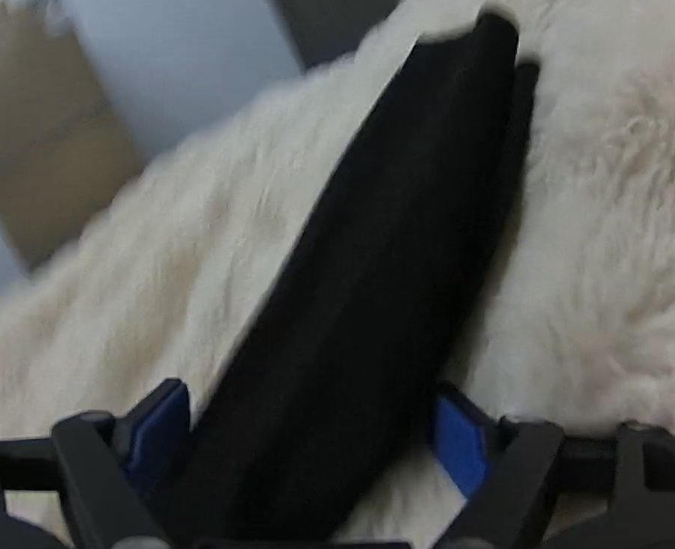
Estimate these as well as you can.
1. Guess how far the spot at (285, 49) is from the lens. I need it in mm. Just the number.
1864
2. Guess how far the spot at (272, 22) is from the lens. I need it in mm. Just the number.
1822
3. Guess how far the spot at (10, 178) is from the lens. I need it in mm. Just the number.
1140
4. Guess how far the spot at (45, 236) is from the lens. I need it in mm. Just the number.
1207
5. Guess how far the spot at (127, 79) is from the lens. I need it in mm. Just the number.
1617
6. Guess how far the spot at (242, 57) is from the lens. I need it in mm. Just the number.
1792
